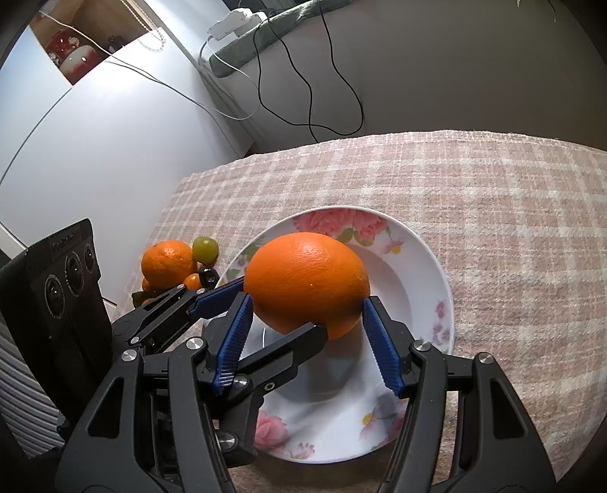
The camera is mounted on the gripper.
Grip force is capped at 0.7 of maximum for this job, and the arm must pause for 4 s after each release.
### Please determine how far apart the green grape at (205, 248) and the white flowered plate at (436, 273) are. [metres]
Somewhere around 0.233 metres.

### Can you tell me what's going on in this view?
My black and blue gripper has its fingers around a large orange over a white flowered plate on a checked cloth, with more fruit to the left.

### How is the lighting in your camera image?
Soft and moderate, with darker corners.

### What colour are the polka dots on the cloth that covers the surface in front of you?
The cloth has no polka dots; it has a pink and cream checked pattern.

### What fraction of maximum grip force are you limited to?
0.7 of maximum.

